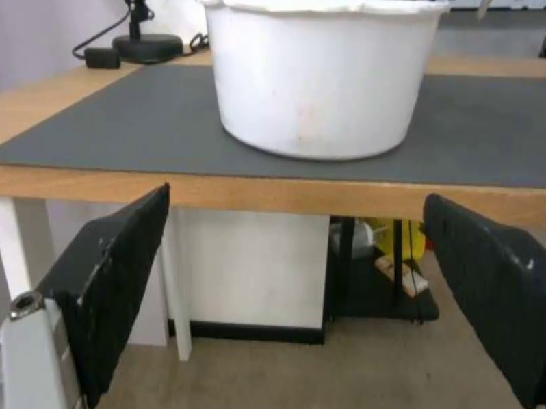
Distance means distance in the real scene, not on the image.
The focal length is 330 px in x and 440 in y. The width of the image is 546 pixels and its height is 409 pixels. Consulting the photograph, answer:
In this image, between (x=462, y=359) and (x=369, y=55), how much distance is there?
1.217m

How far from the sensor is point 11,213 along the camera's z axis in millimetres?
358

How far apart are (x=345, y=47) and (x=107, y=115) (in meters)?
0.276

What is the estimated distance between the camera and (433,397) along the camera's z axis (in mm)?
1079

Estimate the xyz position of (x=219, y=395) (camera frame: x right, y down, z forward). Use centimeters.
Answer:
(-17.0, 46.0, 106.9)

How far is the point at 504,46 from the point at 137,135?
143.09 inches

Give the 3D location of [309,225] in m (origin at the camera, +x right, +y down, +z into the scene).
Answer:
(0.120, 0.049, 1.070)

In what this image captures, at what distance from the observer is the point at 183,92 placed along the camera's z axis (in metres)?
0.466

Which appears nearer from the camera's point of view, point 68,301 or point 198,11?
point 68,301

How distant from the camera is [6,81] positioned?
2.914ft

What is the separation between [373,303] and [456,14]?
2.522 meters

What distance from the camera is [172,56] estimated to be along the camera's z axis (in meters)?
0.693

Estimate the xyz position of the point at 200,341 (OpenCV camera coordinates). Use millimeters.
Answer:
(-260, 374, 1214)

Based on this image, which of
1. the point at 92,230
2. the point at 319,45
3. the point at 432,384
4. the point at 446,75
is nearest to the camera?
the point at 92,230

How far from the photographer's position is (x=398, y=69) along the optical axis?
270 millimetres

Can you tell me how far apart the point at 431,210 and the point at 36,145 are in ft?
1.094

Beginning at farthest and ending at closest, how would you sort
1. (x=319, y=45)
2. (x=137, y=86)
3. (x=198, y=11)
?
(x=198, y=11) → (x=137, y=86) → (x=319, y=45)

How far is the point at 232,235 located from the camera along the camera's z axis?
1092 mm

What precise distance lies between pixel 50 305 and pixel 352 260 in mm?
1478

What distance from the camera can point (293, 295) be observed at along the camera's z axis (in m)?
1.158

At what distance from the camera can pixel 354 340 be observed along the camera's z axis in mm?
1236

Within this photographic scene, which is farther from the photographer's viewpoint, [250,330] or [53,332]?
[250,330]

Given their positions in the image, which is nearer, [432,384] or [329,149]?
[329,149]
